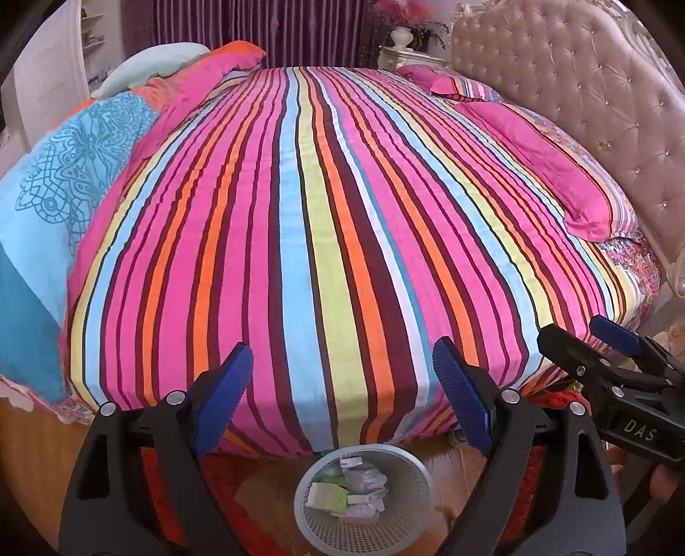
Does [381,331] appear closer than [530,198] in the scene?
Yes

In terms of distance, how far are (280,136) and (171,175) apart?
0.756 feet

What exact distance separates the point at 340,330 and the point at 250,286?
0.345 feet

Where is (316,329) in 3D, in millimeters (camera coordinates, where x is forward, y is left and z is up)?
(245, 24, -49)

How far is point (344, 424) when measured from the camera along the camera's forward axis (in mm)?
245

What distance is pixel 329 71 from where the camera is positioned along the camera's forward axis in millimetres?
1047

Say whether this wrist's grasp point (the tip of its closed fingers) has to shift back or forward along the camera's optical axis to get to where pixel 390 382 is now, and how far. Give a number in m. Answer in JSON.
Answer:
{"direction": "forward", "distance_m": 0.097}

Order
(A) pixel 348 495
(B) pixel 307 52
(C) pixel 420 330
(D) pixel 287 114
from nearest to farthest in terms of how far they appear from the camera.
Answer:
1. (C) pixel 420 330
2. (A) pixel 348 495
3. (D) pixel 287 114
4. (B) pixel 307 52

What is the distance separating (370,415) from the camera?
235 mm

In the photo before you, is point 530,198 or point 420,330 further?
point 530,198

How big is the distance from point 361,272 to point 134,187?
1.508ft

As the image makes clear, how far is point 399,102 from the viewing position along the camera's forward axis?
2.324ft

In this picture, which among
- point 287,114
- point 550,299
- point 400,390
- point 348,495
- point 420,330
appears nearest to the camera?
point 400,390

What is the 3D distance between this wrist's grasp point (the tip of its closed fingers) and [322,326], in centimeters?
11.8

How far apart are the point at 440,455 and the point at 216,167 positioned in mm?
859

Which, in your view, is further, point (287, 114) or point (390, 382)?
point (287, 114)

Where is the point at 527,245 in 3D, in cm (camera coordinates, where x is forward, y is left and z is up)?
(34.2, -29.7, 5.2)

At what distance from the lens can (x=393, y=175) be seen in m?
0.408

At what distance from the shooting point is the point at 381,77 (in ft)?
3.340

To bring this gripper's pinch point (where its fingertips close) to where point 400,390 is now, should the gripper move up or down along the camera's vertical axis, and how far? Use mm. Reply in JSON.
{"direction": "down", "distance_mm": 70}

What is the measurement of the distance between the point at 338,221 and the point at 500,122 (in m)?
0.745

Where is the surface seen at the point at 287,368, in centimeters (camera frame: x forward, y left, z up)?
(22.6, 5.0, -8.3)

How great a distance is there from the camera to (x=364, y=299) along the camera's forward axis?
10.46 inches

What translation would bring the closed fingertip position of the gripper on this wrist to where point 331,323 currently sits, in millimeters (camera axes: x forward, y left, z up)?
(118, 10, -9)

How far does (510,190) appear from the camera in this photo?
43.2 cm

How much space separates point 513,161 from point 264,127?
0.637 meters

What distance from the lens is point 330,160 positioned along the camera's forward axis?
42.1 cm
